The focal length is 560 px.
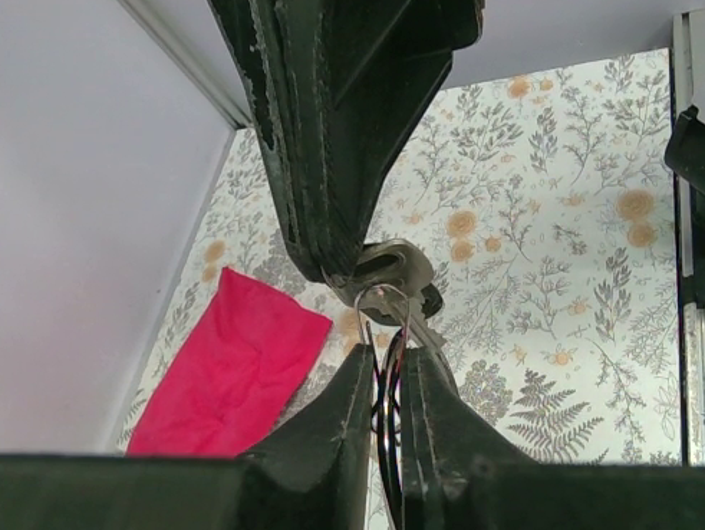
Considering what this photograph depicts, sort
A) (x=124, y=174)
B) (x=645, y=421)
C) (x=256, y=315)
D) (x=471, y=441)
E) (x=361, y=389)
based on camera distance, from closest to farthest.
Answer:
(x=471, y=441) → (x=361, y=389) → (x=645, y=421) → (x=256, y=315) → (x=124, y=174)

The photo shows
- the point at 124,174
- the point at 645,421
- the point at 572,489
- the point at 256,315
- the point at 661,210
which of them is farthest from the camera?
the point at 124,174

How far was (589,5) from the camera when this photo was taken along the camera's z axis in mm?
716

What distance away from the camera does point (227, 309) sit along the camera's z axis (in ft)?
2.589

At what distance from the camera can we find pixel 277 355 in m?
0.708

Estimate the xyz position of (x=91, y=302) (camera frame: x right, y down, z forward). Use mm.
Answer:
(-364, 53, 807)

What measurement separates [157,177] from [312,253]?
862 millimetres

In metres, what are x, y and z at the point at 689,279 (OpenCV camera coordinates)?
(0.334, 0.014, 0.525)

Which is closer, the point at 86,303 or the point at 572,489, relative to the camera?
the point at 572,489

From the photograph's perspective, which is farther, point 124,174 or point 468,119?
point 124,174

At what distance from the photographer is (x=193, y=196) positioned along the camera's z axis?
98.0 centimetres

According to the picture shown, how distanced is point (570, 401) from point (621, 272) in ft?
0.490

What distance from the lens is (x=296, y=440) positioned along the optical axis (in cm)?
8.3

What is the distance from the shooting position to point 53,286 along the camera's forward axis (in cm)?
76.2

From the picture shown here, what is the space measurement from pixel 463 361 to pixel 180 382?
39.0cm

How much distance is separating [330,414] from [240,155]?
94.3 cm

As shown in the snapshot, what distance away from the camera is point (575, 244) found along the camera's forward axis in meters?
0.605

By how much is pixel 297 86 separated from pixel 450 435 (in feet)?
0.240

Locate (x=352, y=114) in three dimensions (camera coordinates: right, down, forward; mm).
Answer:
(0, -34, 128)

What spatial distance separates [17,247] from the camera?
0.727m

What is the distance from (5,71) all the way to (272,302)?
16.99 inches

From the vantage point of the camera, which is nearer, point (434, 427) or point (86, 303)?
point (434, 427)

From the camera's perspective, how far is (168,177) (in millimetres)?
936
